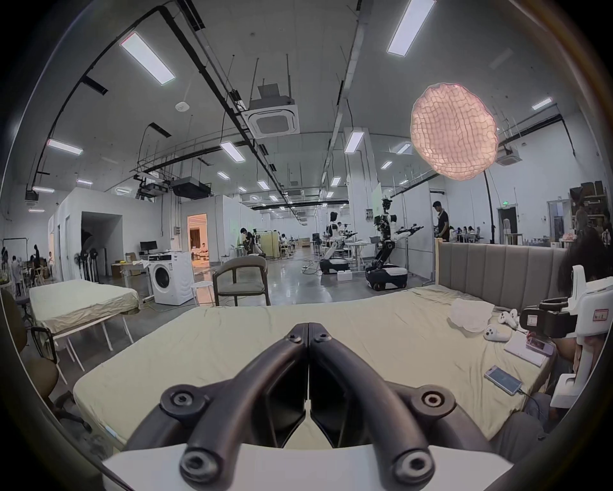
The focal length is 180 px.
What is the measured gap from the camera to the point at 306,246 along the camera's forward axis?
834.1 cm

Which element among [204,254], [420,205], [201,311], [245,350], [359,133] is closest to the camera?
[245,350]

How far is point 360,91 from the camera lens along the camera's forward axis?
3.96 m

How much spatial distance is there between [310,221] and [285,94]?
17.865ft

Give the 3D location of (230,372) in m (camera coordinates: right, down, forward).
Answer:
(-0.274, 0.457, 0.512)

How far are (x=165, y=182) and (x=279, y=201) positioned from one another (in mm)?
5309

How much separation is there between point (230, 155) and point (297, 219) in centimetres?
442.8

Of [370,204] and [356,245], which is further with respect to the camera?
[370,204]

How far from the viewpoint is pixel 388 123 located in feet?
17.93

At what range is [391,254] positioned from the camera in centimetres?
438.7

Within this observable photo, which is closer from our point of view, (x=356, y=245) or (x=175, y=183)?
(x=356, y=245)

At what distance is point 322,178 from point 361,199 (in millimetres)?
2737

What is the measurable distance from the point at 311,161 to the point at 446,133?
322.00 inches

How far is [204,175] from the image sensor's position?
753.4cm

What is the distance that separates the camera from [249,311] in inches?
44.67

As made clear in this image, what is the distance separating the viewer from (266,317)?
3.371 feet

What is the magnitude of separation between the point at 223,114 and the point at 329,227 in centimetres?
502.5

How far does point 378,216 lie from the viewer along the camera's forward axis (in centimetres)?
297.7

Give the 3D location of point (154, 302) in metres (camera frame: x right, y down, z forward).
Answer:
(-2.732, 1.005, 2.376)

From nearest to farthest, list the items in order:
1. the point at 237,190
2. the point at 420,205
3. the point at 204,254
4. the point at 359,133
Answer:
the point at 420,205 < the point at 359,133 < the point at 204,254 < the point at 237,190

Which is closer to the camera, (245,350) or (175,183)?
(245,350)

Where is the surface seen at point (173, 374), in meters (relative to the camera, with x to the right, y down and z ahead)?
(-0.496, 0.478, 0.438)

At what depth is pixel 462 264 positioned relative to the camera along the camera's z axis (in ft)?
3.13
